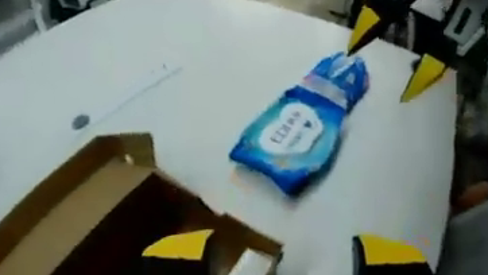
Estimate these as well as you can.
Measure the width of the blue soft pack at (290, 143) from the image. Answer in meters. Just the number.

0.122

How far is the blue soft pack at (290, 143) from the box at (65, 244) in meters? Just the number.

0.313

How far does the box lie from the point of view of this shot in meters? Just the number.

0.192

